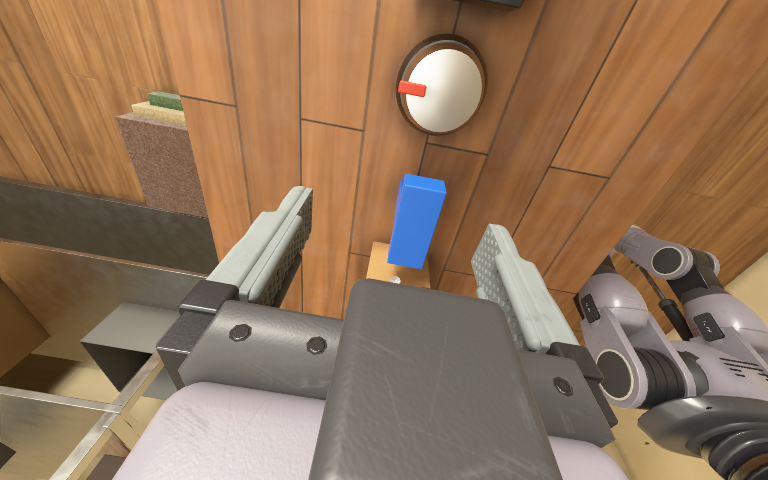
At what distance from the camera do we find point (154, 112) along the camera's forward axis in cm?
104.2

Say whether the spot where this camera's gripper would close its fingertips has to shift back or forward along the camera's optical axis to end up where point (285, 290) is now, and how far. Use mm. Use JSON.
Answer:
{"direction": "back", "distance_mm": 38}

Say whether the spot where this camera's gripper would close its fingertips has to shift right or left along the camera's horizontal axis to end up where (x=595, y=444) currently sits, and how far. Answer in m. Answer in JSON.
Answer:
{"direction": "right", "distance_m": 0.040}

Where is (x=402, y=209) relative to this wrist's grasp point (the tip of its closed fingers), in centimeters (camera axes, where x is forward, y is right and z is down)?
(18.2, 1.5, -3.0)

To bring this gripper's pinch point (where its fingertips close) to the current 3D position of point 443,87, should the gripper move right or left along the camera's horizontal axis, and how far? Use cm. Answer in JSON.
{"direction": "right", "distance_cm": 5.9}

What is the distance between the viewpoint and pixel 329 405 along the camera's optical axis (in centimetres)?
3.7

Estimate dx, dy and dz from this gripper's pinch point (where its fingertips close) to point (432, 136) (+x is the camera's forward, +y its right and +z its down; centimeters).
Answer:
(23.6, 6.0, -13.7)

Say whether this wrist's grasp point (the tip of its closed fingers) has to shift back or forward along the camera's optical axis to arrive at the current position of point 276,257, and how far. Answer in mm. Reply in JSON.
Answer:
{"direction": "back", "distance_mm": 56}

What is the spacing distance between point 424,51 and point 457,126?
0.088m

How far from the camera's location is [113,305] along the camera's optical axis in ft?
4.091

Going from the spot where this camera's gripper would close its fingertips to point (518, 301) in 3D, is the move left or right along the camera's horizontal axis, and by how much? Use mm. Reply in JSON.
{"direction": "right", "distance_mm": 44}

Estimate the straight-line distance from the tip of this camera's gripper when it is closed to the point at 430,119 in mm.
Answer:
228

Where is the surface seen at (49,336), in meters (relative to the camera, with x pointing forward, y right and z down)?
(1.431, -1.698, 0.490)

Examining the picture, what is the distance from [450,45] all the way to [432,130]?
0.086 metres

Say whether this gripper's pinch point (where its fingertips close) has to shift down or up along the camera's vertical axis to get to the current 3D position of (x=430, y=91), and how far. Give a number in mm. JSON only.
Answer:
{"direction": "up", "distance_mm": 160}

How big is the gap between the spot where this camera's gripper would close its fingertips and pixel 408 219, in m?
0.191

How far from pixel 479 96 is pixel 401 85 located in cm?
9.0

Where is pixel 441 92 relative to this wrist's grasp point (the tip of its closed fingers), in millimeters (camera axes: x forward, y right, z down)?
(158, 57, -158)

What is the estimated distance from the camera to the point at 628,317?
62.9cm

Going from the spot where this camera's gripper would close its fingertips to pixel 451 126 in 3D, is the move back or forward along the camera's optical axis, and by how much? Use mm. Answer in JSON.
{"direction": "forward", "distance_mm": 181}
